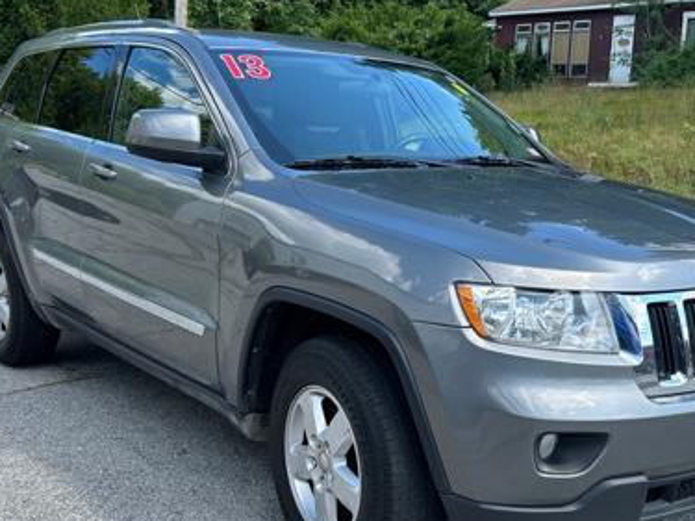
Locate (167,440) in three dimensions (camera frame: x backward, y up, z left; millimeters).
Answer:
(-4483, -821, 818)

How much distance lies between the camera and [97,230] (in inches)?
175

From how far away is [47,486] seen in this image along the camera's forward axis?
156 inches

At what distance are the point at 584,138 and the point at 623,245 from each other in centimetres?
1494

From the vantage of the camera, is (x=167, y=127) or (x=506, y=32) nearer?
(x=167, y=127)

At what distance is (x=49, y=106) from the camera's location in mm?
5202

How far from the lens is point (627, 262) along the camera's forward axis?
2.74 metres

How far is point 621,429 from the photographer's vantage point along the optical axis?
2612mm

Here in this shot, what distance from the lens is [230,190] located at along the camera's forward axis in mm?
3559

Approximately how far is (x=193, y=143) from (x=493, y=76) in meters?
28.8

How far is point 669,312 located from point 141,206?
7.30 ft

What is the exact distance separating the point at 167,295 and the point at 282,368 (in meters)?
0.78

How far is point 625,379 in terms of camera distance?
2654mm

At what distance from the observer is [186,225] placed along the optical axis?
12.3 ft

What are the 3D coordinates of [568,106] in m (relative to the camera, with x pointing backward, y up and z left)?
(-21.75, 3.41, -4.91)

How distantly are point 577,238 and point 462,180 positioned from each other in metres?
0.80

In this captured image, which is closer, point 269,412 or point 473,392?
point 473,392

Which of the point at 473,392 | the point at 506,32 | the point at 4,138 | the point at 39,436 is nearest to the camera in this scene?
the point at 473,392

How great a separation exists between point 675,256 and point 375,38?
2280cm

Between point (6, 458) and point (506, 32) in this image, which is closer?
point (6, 458)

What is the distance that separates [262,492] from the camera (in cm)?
392

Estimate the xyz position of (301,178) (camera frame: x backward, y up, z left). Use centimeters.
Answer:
(-343, 28, 16)

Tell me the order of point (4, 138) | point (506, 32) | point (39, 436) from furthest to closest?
point (506, 32)
point (4, 138)
point (39, 436)
